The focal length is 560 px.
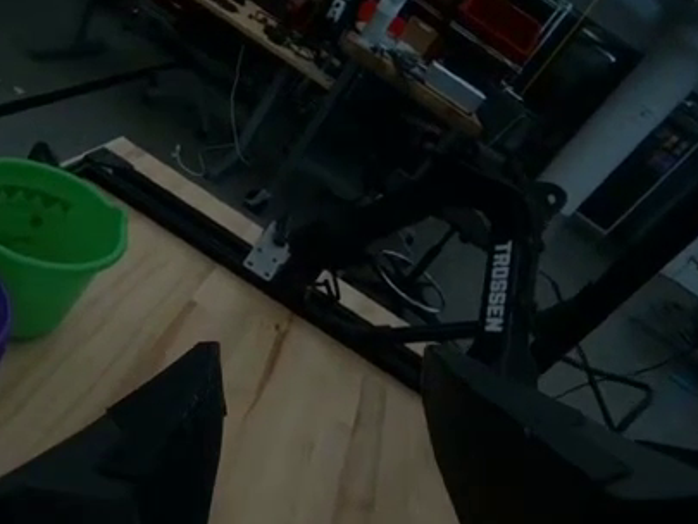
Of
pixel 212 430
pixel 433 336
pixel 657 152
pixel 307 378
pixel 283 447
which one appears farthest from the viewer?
pixel 657 152

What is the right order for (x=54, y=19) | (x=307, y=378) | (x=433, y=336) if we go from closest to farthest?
(x=307, y=378), (x=433, y=336), (x=54, y=19)

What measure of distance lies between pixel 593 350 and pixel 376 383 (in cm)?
396.7

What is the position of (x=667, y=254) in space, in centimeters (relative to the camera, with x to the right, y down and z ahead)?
(40.3, -0.9, 76.4)

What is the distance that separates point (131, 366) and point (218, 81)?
3292mm

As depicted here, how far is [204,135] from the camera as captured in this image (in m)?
3.351

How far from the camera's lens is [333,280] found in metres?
0.955

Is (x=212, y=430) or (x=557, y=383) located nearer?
(x=212, y=430)

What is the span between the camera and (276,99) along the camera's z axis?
121.10 inches

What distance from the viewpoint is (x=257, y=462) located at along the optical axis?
0.608 meters

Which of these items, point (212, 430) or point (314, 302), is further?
point (314, 302)

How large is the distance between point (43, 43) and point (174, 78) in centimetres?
81.2

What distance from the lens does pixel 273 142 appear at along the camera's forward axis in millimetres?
3295

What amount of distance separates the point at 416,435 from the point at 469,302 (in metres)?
2.851

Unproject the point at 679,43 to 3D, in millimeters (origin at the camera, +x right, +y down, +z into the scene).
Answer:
(2739, -1820, 5053)

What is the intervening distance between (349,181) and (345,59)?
0.652 m

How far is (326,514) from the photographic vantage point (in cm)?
61.1

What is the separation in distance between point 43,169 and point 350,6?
2.343m

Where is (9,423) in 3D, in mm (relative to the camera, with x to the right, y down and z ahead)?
(-308, 146, 466)

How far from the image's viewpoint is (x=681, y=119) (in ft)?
17.450

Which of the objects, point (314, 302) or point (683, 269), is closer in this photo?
point (314, 302)

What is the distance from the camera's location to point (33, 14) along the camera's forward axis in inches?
130.28

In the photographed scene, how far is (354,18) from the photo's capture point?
2.692 meters
